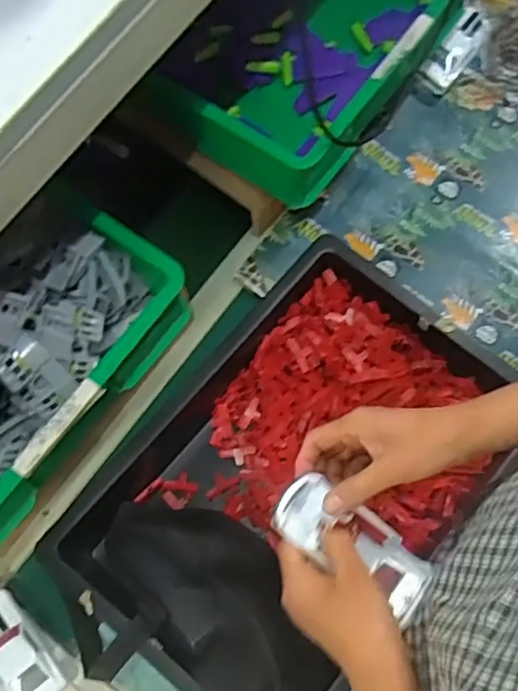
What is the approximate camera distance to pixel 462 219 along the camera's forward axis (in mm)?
797

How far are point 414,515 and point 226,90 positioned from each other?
0.532 meters

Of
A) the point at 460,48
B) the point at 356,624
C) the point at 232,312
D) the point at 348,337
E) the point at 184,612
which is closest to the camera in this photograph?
the point at 356,624

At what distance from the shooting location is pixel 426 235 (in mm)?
782

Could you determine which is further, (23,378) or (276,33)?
(276,33)

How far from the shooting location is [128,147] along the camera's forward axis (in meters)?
0.826

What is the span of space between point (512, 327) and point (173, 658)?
1.752 feet

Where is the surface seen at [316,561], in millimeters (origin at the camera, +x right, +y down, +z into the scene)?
(42, 157, 410)

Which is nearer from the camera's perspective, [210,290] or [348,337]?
[348,337]

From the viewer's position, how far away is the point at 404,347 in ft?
2.169

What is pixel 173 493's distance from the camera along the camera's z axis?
25.82 inches

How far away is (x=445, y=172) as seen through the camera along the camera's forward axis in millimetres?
818

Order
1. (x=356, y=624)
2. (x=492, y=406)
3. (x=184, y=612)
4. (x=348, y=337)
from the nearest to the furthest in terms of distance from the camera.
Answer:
(x=356, y=624) < (x=492, y=406) < (x=184, y=612) < (x=348, y=337)

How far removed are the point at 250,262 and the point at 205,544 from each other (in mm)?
356

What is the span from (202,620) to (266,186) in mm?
473

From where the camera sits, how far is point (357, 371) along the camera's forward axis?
64.3 cm

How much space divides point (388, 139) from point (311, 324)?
30.3cm

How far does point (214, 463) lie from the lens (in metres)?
0.664

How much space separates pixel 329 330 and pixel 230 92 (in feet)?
1.007

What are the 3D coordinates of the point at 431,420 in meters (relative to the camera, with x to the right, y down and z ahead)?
(0.127, 0.056, 0.430)

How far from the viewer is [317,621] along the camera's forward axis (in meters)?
0.385

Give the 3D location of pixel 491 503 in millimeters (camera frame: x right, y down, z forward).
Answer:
(158, 108, 387)
